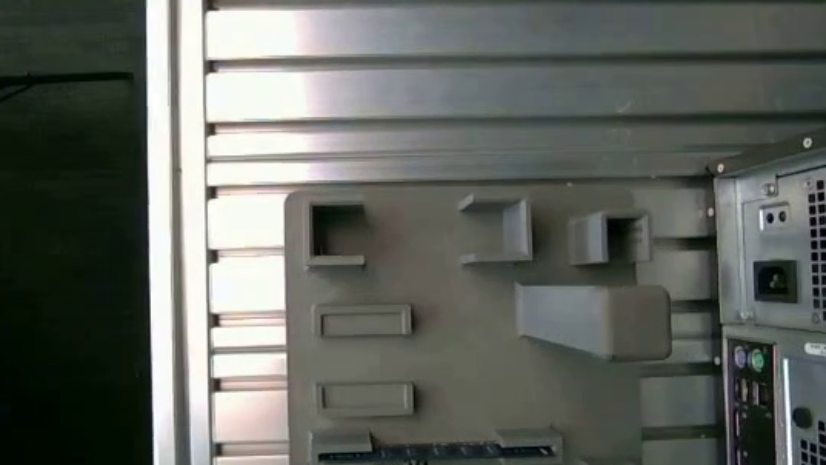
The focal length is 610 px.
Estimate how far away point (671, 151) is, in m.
0.388
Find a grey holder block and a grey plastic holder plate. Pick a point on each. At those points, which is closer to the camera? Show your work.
Grey holder block: pixel (620, 324), depth ≈ 23.7 cm
Grey plastic holder plate: pixel (422, 362), depth ≈ 37.3 cm
Depths: 23.7 < 37.3
Closer: grey holder block
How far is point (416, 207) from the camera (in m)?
0.378
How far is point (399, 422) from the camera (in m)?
0.372
